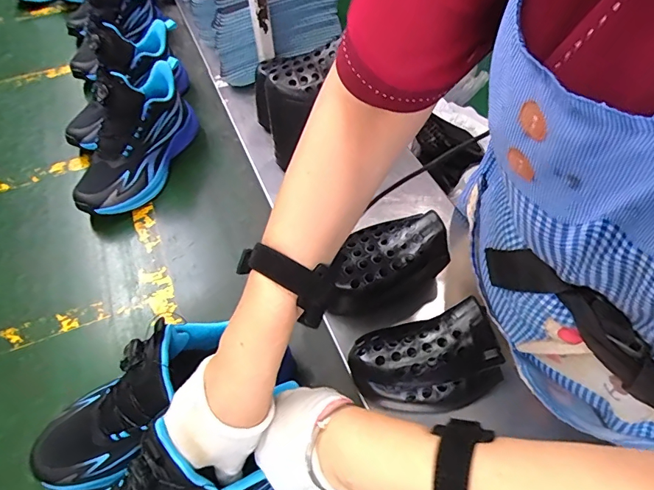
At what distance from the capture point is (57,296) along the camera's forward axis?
1.880 feet

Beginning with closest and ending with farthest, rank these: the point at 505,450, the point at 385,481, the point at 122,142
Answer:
the point at 505,450, the point at 385,481, the point at 122,142

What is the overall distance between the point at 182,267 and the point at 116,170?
0.18 m

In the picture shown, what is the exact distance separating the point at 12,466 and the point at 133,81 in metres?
0.57

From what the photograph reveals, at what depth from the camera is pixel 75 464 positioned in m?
0.41

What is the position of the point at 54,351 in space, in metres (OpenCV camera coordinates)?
(-0.331, 0.129, 0.528)

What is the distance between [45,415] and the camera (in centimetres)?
49.4

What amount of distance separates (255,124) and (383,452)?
58.5 cm

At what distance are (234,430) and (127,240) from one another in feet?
1.40

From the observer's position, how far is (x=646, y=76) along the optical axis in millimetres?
151

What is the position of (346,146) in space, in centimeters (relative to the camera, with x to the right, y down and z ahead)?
(1.3, -6.7, 29.2)

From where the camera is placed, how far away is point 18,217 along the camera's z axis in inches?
26.37

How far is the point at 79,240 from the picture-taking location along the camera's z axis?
2.115 feet

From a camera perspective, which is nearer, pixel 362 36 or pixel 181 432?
pixel 362 36

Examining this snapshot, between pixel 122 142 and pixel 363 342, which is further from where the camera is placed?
pixel 122 142

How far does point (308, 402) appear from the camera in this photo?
330mm

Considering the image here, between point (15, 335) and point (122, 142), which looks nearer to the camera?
point (15, 335)

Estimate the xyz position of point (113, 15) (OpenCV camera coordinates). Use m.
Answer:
(-0.415, -0.448, 0.845)

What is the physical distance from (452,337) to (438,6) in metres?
0.29

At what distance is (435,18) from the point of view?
0.773 feet

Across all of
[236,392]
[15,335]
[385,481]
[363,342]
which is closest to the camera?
[385,481]

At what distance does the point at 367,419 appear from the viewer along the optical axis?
28.5cm

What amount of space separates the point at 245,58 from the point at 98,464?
609 mm
